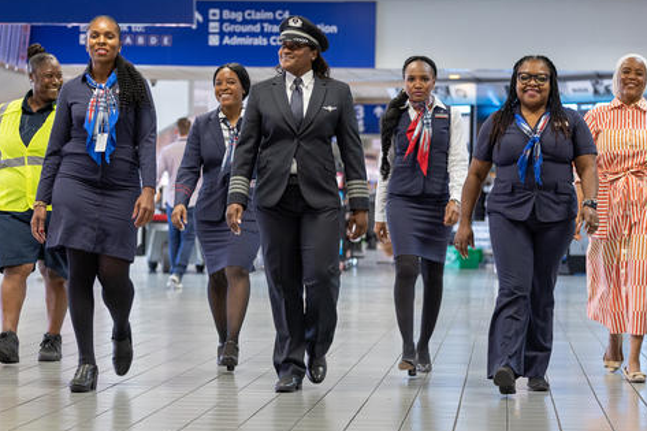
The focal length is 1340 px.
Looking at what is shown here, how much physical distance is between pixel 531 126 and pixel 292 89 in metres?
1.11

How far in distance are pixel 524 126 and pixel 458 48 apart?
1355 cm

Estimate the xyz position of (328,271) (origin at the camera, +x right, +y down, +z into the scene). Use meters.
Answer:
(0.02, 0.25, 5.98)

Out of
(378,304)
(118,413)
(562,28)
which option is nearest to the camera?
(118,413)

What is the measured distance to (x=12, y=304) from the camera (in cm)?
726

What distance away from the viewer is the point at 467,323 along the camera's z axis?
10.5 m

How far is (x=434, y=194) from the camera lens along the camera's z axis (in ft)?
23.0

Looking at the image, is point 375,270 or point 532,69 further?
point 375,270

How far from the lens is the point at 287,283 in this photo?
6059 millimetres

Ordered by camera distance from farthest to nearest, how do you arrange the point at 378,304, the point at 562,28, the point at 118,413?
the point at 562,28 → the point at 378,304 → the point at 118,413

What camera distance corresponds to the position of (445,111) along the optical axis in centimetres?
711

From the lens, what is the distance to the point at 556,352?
825cm

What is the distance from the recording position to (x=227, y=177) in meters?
7.07

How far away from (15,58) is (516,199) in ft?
53.2

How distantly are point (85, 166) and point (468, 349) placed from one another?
3277 mm

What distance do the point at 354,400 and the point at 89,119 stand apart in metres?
1.70

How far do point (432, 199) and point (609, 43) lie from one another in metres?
13.0

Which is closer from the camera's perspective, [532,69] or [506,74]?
[532,69]

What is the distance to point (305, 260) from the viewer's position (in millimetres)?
5990

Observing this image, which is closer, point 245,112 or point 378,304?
point 245,112

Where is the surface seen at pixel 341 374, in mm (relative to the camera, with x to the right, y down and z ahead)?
(92, 824, 6943)

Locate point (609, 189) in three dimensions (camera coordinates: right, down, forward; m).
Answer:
(1.50, -0.14, 7.03)

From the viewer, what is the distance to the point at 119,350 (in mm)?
6257
